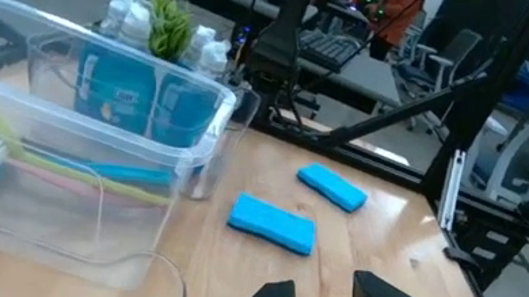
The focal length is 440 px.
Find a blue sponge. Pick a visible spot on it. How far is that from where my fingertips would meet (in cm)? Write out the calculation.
Where the fingertips would meet: pixel (319, 288), depth ≈ 11.0 cm
Blue sponge: pixel (258, 219), depth ≈ 52.3 cm
Ahead = object depth − fingertip depth = 52.3 − 11.0 = 41.3 cm
Right of the fingertips ≈ -3.4 cm
Down from the fingertips ≈ -1.0 cm
Distance = √(ahead² + right² + down²) = √(41.3² + (-3.4)² + (-1.0)²) = 41.5 cm
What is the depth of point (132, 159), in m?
0.294
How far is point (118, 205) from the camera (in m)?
0.324
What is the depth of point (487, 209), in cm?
87.0
